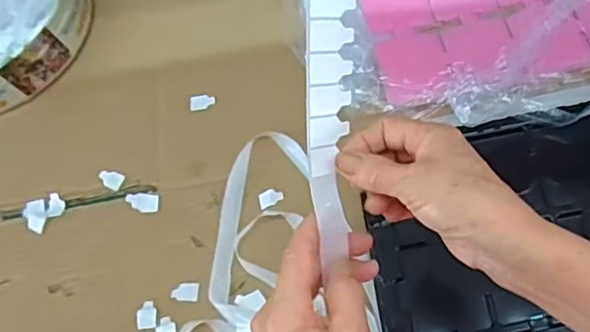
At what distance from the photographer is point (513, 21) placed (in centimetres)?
69.4

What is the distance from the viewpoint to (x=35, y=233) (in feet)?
2.402

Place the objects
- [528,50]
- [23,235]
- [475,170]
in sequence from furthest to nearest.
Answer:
[23,235]
[528,50]
[475,170]

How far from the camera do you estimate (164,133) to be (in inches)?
29.71

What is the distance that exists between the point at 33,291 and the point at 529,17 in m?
0.619

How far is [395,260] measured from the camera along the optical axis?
1.948 ft

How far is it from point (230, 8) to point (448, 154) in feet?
1.750

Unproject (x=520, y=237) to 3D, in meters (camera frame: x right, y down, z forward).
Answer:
(0.127, 0.040, 0.326)

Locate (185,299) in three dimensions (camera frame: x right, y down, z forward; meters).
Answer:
(-0.102, 0.134, 0.657)

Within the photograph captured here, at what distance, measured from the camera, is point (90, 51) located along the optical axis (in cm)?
82.0

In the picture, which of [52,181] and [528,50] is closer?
[528,50]

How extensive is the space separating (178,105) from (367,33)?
23.8 cm

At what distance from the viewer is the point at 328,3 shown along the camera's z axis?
359 millimetres

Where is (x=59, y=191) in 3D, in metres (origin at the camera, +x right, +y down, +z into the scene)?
(-0.246, 0.026, 0.746)

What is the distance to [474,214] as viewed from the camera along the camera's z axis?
334 mm

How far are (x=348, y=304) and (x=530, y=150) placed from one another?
1.108ft

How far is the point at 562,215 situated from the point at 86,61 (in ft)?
1.942

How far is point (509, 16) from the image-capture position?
2.294 ft

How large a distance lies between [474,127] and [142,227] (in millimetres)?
370

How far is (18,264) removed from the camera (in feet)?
2.381

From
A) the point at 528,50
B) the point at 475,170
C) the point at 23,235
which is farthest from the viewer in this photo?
the point at 23,235

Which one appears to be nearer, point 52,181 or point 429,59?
point 429,59

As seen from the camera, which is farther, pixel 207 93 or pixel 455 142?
pixel 207 93
